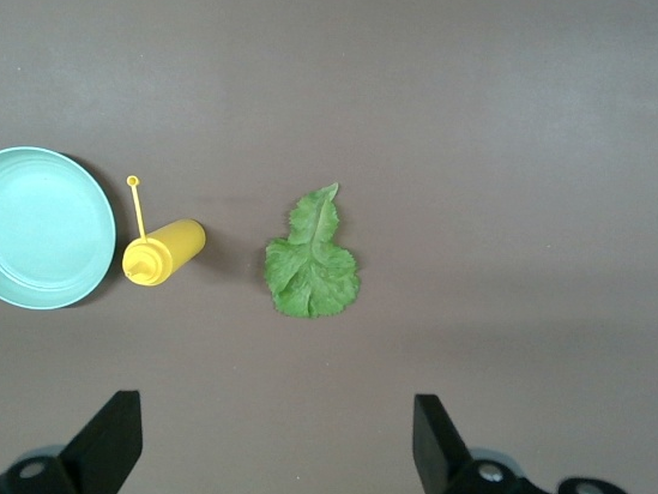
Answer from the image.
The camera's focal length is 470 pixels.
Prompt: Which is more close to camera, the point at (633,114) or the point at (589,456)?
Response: point at (633,114)

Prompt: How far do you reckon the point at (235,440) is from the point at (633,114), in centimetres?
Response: 64.7

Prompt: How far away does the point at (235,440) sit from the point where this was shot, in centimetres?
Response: 62.6

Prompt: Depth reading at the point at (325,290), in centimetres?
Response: 58.2

